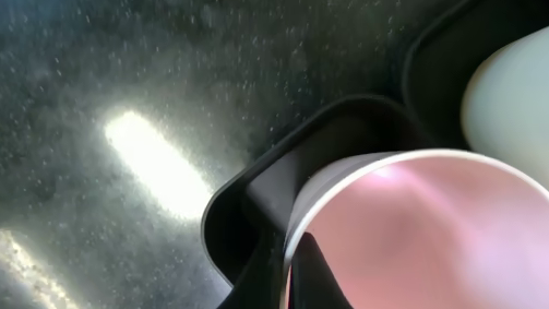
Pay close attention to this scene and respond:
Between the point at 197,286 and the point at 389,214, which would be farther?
the point at 197,286

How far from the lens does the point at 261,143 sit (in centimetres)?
16.6

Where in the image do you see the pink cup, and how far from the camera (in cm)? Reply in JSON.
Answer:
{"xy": [439, 246], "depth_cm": 13.3}

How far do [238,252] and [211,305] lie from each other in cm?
3.3

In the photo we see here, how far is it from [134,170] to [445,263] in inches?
5.49

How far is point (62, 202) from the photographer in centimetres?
17.4

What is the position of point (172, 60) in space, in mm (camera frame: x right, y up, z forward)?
(-47, 43, 161)

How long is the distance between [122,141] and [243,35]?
76mm

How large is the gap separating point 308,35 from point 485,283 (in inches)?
4.58

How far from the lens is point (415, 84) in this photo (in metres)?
0.157

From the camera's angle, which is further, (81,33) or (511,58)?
(81,33)

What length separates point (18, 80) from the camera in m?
0.165

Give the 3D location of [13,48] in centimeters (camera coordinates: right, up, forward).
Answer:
(-12.4, 5.0, 16.3)

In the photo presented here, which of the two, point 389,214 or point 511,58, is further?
point 389,214

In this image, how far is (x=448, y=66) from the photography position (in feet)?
0.510

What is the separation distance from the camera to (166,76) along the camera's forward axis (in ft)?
0.534

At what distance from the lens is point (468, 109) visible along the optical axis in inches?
5.80

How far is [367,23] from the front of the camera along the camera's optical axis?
15.6cm
